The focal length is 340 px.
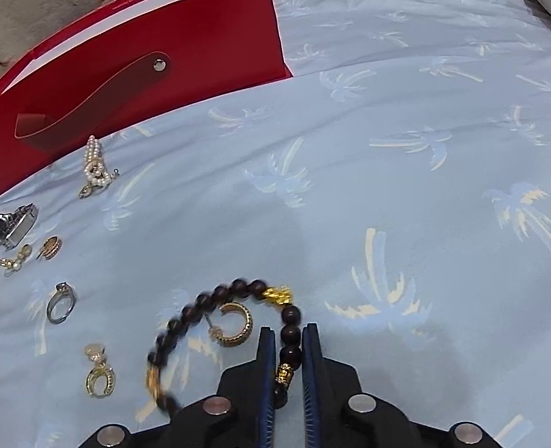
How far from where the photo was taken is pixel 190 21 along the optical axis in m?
0.217

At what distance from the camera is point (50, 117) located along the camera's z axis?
23.6 cm

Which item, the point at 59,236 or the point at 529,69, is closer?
the point at 59,236

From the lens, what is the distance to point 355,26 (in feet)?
1.103

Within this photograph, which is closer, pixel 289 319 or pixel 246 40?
pixel 289 319

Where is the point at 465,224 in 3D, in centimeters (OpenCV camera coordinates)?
(8.6, -0.1, 14.1)

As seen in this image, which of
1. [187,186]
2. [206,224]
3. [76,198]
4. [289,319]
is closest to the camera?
[289,319]

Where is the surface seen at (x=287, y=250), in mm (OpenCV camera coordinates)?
(5, 12, 153)

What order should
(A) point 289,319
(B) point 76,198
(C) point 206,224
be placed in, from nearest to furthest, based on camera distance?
1. (A) point 289,319
2. (C) point 206,224
3. (B) point 76,198

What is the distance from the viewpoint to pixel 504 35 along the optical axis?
0.293 metres

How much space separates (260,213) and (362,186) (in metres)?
0.053

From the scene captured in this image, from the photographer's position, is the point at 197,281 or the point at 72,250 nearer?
the point at 197,281

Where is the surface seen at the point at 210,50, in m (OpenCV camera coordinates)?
(-0.050, -0.134, 0.239)

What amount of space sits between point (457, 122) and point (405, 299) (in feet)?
0.437

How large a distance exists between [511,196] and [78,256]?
0.243m

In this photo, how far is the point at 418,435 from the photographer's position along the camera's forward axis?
6.4cm

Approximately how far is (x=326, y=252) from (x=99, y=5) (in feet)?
2.056

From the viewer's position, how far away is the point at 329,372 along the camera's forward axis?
0.092m

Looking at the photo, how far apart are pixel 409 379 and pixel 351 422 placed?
0.148 ft

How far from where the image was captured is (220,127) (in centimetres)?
23.3

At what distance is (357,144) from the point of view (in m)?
0.191

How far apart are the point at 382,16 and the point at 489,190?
12.09 inches

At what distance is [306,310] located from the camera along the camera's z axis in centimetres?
13.2
